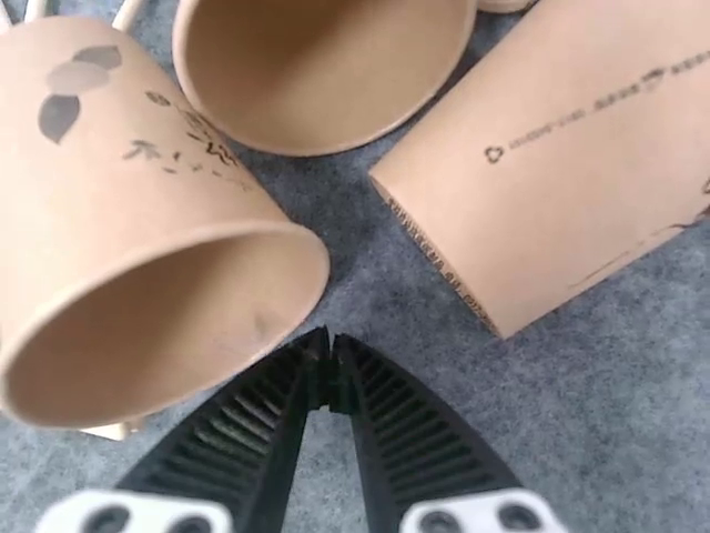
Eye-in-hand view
<question>What distance separates the spot at [172, 515] from the camera in mm?</question>
<answer>71mm.</answer>
<question>Which has the larger distance to the camera, the spot at [162, 489] or the spot at [342, 60]?</question>
<answer>The spot at [342, 60].</answer>
<question>Work out which of the spot at [69, 510] and the spot at [368, 314] is closer to the camera.</question>
<answer>The spot at [69, 510].</answer>
<question>What depth would a depth sensor at the camera report for the spot at [152, 107] in mm?</question>
<answer>113mm.</answer>
